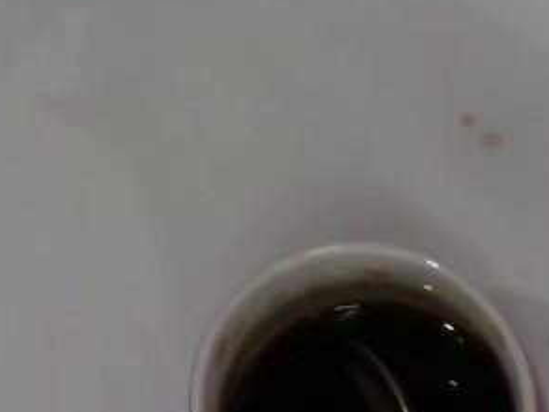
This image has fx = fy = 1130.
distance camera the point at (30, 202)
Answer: 15.5 in
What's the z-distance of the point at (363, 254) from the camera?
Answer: 11.0 in
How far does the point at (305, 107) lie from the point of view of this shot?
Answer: 15.5 in
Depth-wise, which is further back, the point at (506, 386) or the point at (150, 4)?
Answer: the point at (150, 4)
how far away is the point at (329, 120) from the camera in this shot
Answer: 15.4 in
